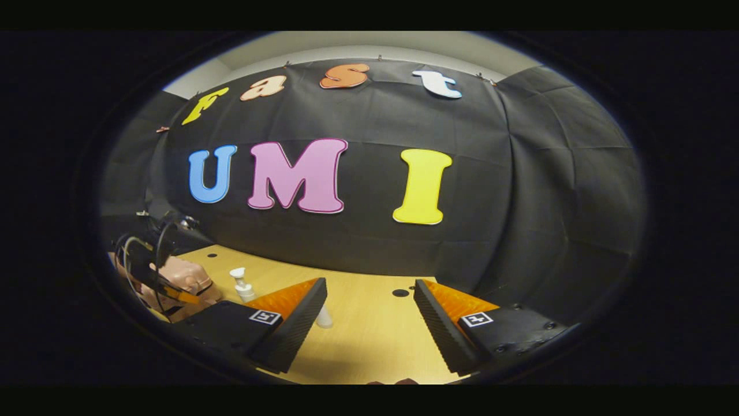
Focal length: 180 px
Operator: Checking: how far is the point at (370, 134) from the point at (482, 311)? (Unit: metres)
Robot: 0.568 m.
Operator: camera to the point at (370, 134) distance pls
(Unit: metres)
Robot: 0.492 m.
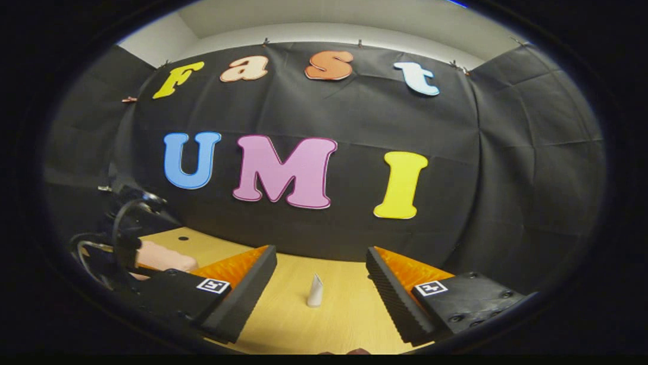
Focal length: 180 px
Operator: Checking: how far is the point at (398, 94) from the point at (369, 311)? (Unit: metres)
Robot: 0.866 m.
Operator: camera to the point at (392, 201) distance pls
(Unit: metres)
Robot: 0.626 m.
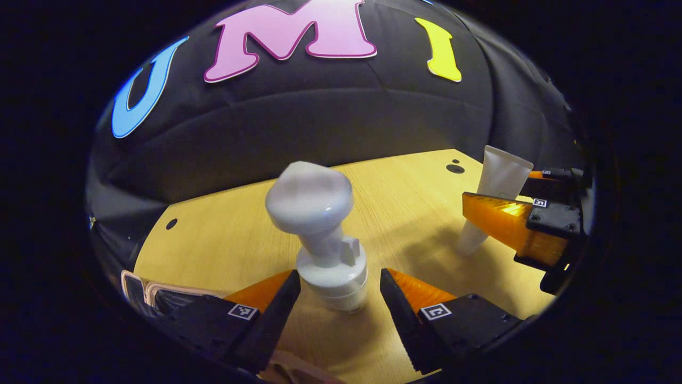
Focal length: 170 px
Operator: Checking: how far is the point at (474, 183) from the point at (225, 109)? (Unit: metres)
Robot: 0.607 m.
Operator: camera to the point at (265, 285) distance pls
(Unit: metres)
Robot: 0.102 m.
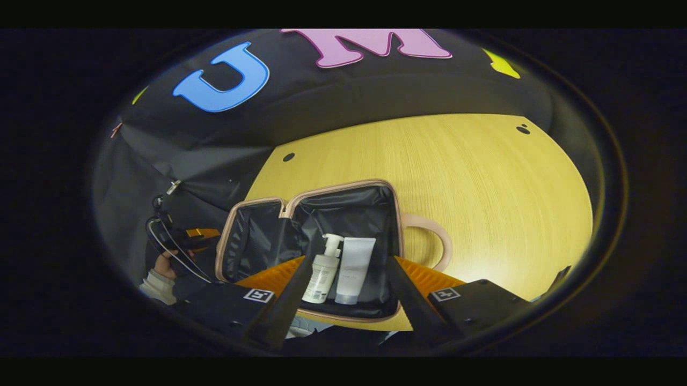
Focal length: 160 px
Operator: Checking: how far is the point at (330, 251) from the point at (398, 187)? (Unit: metres)
Robot: 0.208 m.
Operator: camera to the point at (433, 299) distance pls
(Unit: metres)
Robot: 0.063 m.
